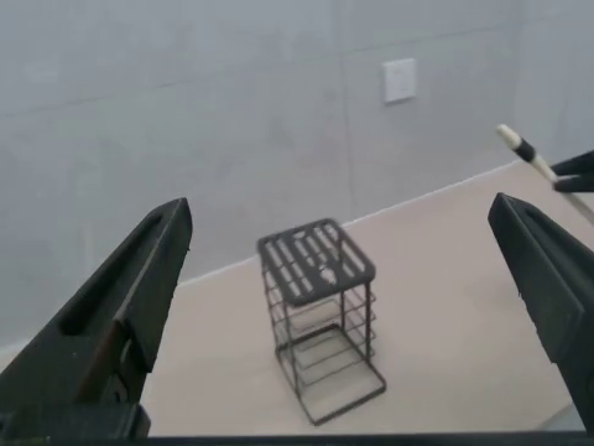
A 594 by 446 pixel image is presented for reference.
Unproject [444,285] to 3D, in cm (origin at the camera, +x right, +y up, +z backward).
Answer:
(29.0, -12.2, -77.6)

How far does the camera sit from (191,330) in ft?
2.42

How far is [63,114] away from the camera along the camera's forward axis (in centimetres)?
65.5

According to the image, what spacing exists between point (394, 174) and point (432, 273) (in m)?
0.32

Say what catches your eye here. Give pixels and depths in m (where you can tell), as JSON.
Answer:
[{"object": "rack", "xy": [321, 315], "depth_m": 0.732}, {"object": "knife", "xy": [550, 170]}]

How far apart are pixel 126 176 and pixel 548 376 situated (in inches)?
29.52

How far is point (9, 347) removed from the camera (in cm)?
74.9

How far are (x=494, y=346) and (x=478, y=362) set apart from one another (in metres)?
0.05

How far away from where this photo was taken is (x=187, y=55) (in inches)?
27.77

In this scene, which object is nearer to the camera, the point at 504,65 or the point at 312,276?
the point at 312,276

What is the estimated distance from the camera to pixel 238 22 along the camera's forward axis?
723mm

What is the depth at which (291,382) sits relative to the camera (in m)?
0.59

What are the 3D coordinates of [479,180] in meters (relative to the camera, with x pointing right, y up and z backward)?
(0.526, 0.122, -1.140)

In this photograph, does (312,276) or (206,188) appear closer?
(312,276)

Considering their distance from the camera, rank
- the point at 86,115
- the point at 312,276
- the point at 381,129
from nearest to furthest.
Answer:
1. the point at 312,276
2. the point at 86,115
3. the point at 381,129

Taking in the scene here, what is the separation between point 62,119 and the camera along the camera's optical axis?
0.66 m

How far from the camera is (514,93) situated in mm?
1136

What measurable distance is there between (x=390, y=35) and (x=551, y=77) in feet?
2.10
